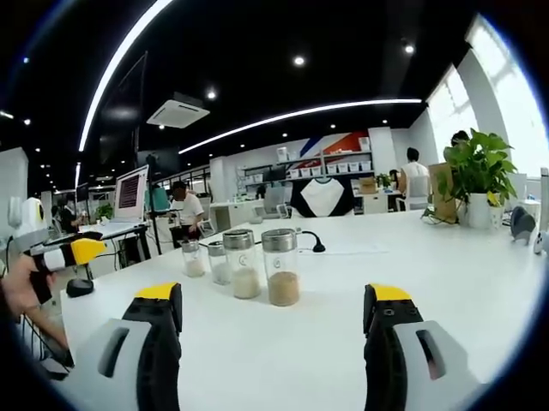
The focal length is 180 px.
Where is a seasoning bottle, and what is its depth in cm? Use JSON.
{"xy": [279, 243], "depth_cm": 25.5}
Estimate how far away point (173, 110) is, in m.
2.37
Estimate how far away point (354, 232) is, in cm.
63.6
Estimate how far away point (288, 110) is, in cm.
376.9
